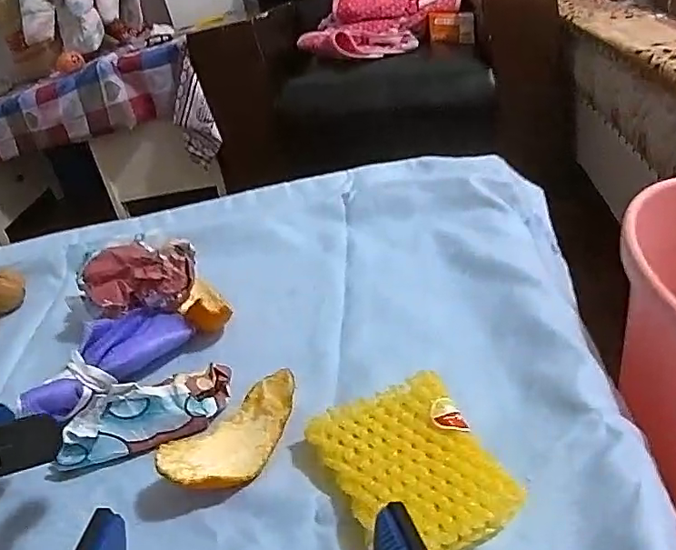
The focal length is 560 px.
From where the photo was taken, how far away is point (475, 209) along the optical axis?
35.8cm

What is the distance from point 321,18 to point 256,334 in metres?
1.580

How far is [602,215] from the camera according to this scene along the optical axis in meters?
1.305

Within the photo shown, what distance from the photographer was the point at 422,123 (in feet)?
4.384

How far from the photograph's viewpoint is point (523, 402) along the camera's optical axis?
0.722ft

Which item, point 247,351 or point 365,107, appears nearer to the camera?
point 247,351

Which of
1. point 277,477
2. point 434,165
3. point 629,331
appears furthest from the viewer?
point 434,165

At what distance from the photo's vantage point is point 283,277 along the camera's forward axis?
0.334 metres

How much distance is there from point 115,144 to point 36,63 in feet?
1.607

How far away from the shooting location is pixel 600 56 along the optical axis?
1024 mm

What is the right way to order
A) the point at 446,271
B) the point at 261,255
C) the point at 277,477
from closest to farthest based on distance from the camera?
the point at 277,477, the point at 446,271, the point at 261,255

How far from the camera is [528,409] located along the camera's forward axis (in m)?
0.216

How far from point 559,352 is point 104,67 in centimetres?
149.3

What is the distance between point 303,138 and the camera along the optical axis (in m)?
1.411

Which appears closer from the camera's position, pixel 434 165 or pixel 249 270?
pixel 249 270

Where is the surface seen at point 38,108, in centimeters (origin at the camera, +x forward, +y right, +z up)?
(144.0, -85.1, 52.8)

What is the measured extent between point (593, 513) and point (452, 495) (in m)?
0.053

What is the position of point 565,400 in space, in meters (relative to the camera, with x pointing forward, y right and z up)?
(0.212, 0.095, -0.047)

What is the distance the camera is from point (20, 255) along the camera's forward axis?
0.408m

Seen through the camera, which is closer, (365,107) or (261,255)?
(261,255)

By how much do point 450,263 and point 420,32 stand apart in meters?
1.402

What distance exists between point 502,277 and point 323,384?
0.377ft

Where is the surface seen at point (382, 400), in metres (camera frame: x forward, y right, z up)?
(0.223, 0.018, -0.050)
